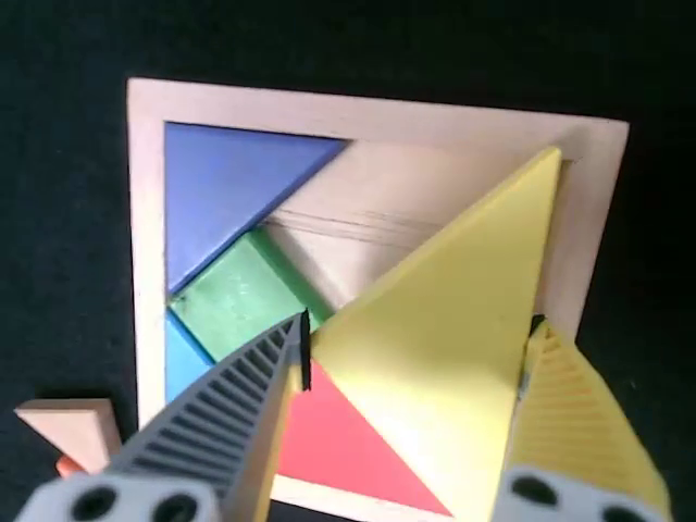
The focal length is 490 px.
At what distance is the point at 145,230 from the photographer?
0.15 m

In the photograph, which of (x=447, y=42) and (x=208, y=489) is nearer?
(x=208, y=489)

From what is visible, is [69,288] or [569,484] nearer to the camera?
[569,484]

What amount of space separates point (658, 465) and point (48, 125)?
0.20m

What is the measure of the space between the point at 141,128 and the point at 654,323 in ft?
0.47

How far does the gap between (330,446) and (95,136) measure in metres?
0.11

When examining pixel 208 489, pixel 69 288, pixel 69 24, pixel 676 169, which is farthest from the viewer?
pixel 69 288

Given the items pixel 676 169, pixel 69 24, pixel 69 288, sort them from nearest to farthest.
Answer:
pixel 676 169, pixel 69 24, pixel 69 288

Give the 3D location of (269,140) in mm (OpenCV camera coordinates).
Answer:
(-18, -30, 129)

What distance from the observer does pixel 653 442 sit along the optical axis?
13.0 cm

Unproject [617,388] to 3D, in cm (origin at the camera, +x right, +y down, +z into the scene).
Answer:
(7.3, 3.5, 12.9)

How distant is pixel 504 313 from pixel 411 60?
63 millimetres

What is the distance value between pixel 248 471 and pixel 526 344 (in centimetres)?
6.4

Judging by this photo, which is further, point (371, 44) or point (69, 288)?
point (69, 288)

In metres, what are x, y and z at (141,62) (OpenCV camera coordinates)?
(-0.052, -0.051, 0.133)

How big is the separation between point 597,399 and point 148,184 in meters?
0.12

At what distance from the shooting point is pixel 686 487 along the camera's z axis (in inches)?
5.18

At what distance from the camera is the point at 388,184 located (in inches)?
5.00

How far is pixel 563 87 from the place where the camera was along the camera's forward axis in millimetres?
113

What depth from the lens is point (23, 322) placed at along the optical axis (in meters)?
0.17

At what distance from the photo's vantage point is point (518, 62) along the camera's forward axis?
0.11 m

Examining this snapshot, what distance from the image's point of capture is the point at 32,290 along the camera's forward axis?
0.17 m

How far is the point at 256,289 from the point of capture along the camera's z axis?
139mm
